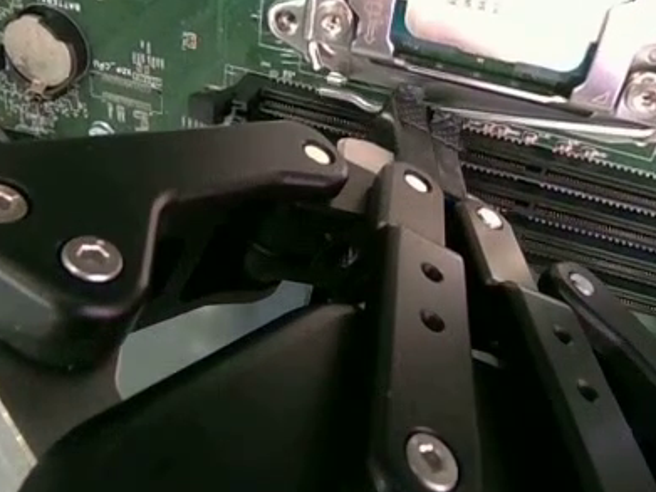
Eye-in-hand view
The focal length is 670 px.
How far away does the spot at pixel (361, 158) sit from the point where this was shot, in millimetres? It's about 124 millimetres away.
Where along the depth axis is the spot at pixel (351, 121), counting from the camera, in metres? The spot at pixel (351, 121) sits about 0.162 metres away.
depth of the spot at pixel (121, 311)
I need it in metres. Depth: 0.070 metres.
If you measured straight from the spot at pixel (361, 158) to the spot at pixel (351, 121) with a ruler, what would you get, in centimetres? ~4.1 centimetres
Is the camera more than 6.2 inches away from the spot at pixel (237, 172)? no
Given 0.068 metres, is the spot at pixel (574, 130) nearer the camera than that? no
